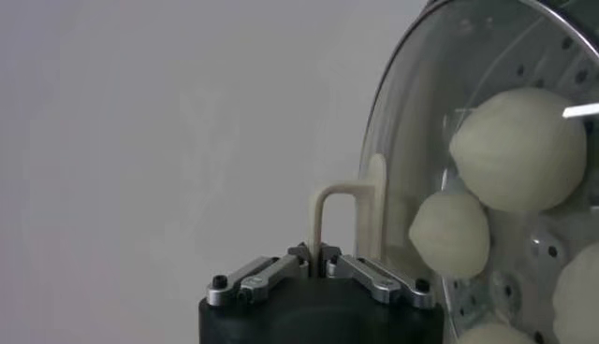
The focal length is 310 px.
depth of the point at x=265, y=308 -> About 14.1 cm.
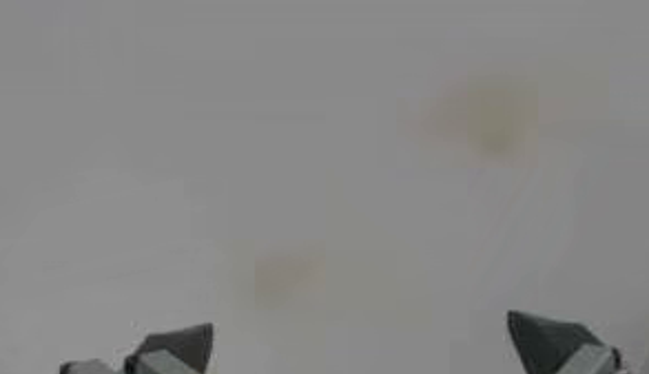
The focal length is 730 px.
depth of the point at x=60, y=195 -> About 64.0 cm.
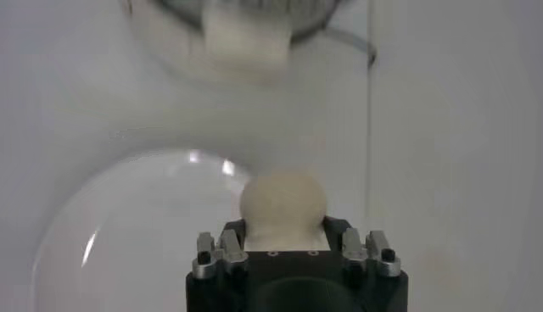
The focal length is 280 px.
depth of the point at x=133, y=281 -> About 36.9 cm.
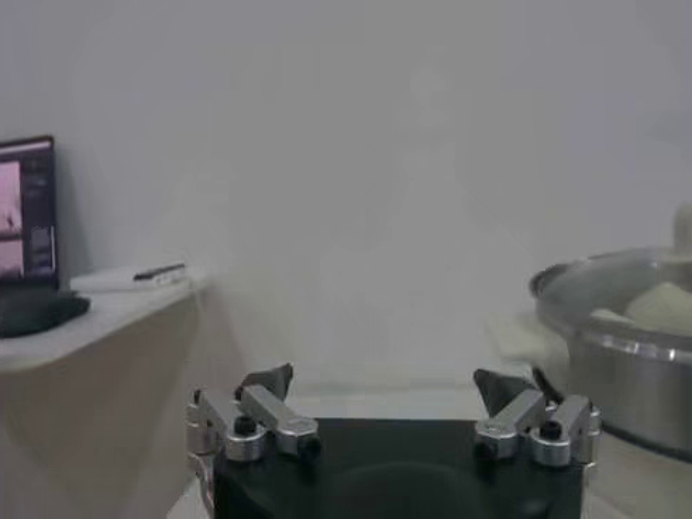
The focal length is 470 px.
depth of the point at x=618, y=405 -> About 27.6 cm.
